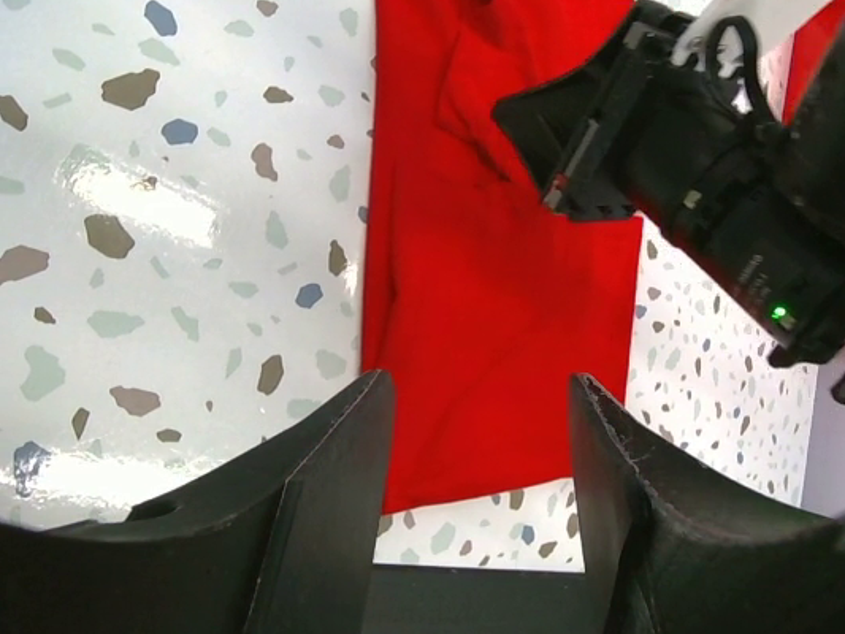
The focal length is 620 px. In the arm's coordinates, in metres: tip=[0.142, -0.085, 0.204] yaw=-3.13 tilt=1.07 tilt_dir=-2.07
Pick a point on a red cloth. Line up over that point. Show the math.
Red cloth: pixel (497, 298)
Spot straight below the gripper: (212, 347)
Offset right in the picture ≈ 0.176 m
Offset up in the picture ≈ 0.026 m
Picture right, in the arm's axes = (cos(yaw), sin(yaw)) = (cos(-3.13), sin(-3.13)) = (-1.000, -0.012)
Picture up, in the arm's axes = (-sin(yaw), cos(yaw)) = (0.012, -1.000)
Move = offset right × picture right + offset up × picture up = 0.176 × (-1.000, -0.012) + 0.026 × (0.012, -1.000) = (-0.176, -0.028) m
Target = tip + move = (0.142, -0.085) + (-0.176, -0.028) = (-0.034, -0.113) m
Length of the move = √((-0.176)² + (-0.028)²) = 0.178 m
Lined up before the move (within 0.02 m)? 0.178 ≥ 0.02, so no
